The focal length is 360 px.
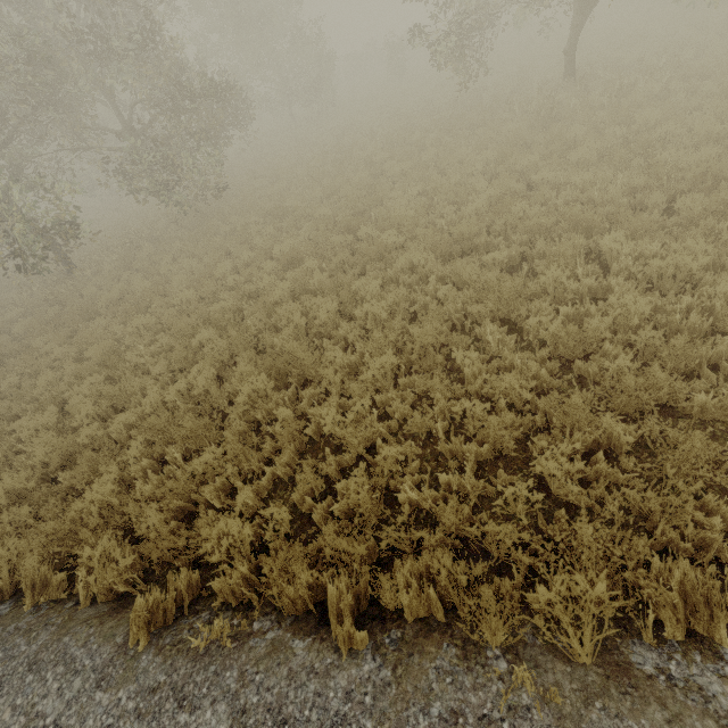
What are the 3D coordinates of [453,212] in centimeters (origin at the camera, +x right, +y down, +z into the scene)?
(225, -383, 917)

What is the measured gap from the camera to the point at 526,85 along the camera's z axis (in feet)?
49.9

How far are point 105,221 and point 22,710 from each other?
25.3m

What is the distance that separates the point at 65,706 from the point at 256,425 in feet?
11.8

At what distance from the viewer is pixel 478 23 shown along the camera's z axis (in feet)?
45.2

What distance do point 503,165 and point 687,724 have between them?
1044 cm

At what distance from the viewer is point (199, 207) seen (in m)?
17.1

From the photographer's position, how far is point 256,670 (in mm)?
3178

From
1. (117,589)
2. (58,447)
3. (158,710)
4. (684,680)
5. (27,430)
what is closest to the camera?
(684,680)

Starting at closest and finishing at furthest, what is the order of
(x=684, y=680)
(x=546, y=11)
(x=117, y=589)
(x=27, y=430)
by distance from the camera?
1. (x=684, y=680)
2. (x=117, y=589)
3. (x=27, y=430)
4. (x=546, y=11)

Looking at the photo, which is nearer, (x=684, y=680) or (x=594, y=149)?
(x=684, y=680)

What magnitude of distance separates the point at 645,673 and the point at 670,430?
2.35m

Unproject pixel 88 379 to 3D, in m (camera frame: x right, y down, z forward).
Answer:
(-6.06, 0.34, 8.00)

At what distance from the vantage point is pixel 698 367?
14.5 feet

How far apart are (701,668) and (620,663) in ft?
1.62

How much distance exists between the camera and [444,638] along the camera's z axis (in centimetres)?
311

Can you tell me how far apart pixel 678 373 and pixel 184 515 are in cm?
679

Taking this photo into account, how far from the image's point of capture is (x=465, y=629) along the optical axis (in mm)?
3160

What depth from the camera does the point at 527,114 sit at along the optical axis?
12492 millimetres

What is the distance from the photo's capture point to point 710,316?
16.1 ft

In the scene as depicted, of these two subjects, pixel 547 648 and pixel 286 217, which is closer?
pixel 547 648

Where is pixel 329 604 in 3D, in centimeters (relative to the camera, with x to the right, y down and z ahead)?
(-32, 224, 339)

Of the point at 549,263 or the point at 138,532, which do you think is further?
the point at 549,263
